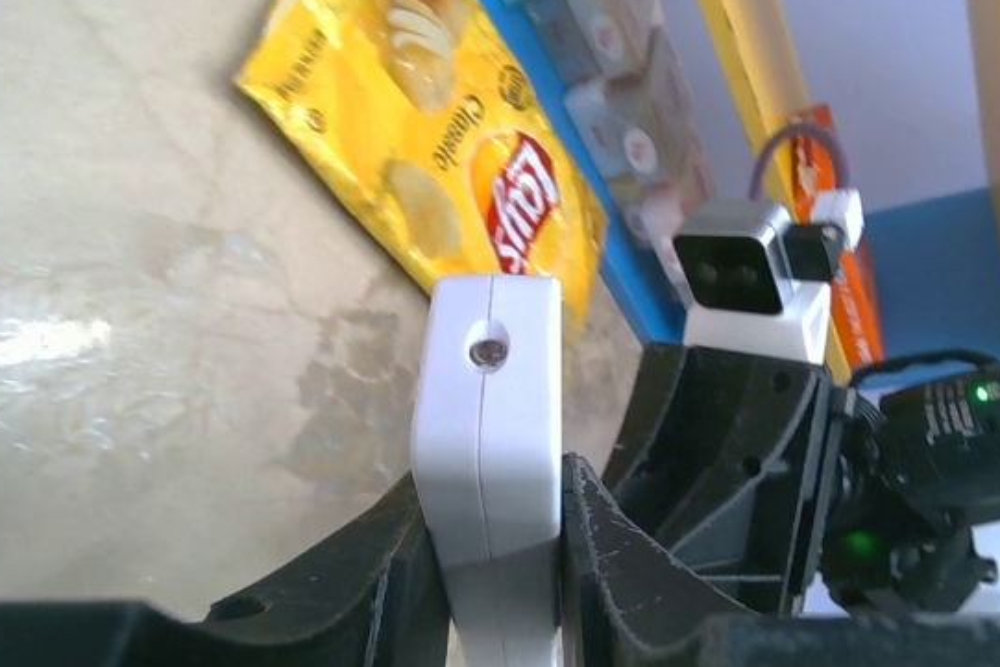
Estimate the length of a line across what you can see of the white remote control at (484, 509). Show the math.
Physical size ~ 1.9 cm
Endpoints: (422, 509), (559, 509)
Apparent size = 559 - 422 = 137 px
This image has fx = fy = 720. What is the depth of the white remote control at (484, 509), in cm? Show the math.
Distance from the camera = focal length * physical size / apparent size = 720 * 1.9 / 137 = 10.0 cm
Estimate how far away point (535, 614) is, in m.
0.12
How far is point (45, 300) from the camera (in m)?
0.20
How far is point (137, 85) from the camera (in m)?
0.23
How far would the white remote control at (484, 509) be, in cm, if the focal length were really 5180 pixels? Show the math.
Distance from the camera = focal length * physical size / apparent size = 5180 * 1.9 / 137 = 71.8 cm
